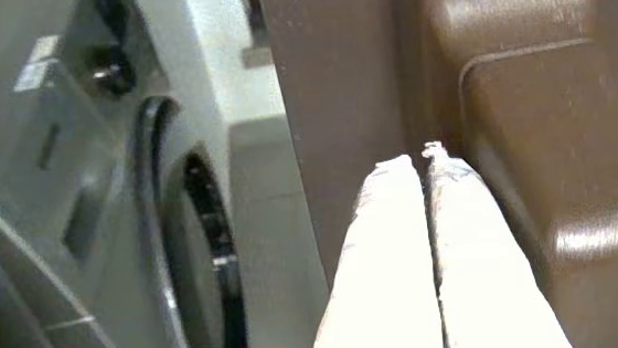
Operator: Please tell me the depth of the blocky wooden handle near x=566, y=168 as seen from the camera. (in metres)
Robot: 0.259 m
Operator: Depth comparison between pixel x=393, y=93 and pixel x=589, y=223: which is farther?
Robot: Pixel x=393, y=93
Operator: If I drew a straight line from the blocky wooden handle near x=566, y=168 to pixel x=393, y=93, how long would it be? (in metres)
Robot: 0.096 m
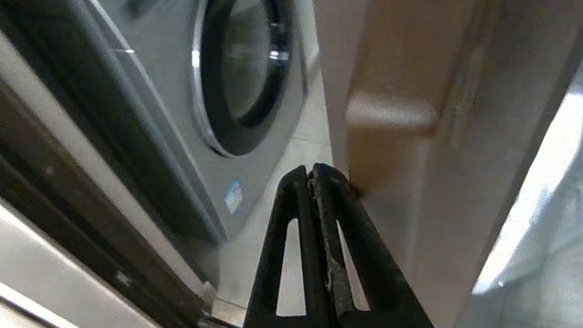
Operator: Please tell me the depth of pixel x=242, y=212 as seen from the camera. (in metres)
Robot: 1.229 m
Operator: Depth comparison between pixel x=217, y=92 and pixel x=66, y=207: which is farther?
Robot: Pixel x=217, y=92
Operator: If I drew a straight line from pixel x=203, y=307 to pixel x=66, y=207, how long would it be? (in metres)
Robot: 0.555 m
